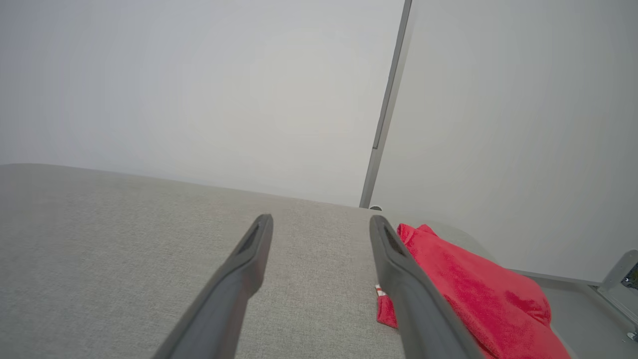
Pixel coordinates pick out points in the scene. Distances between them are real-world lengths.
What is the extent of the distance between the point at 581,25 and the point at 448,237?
631 mm

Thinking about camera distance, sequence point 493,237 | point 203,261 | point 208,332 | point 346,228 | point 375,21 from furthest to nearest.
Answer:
point 493,237, point 375,21, point 346,228, point 203,261, point 208,332

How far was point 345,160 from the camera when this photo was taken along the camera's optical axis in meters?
0.692

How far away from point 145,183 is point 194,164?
0.860 ft

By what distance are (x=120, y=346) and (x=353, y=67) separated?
632 millimetres

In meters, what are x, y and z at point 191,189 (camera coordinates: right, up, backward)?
(-0.241, -0.019, -0.469)

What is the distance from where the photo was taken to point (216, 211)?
401 millimetres

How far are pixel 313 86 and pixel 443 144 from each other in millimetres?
406

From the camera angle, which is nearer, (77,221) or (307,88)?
(77,221)

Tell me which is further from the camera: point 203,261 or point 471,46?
point 471,46

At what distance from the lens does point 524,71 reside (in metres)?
0.602

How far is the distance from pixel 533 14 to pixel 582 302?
99.1cm

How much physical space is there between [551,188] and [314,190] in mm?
719

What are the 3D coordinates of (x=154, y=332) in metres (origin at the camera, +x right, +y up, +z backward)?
(-0.147, -0.138, -0.217)

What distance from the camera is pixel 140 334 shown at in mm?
213

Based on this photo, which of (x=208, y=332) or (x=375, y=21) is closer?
(x=208, y=332)

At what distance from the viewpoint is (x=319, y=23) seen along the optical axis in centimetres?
56.8

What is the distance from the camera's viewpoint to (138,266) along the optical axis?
27.5cm

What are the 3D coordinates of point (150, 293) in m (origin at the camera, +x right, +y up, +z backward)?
(-0.172, -0.117, -0.249)

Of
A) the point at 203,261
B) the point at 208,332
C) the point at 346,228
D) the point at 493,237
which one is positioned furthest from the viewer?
the point at 493,237

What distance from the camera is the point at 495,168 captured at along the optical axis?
712 millimetres

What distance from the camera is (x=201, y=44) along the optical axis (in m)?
0.600

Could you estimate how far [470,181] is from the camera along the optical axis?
0.738m
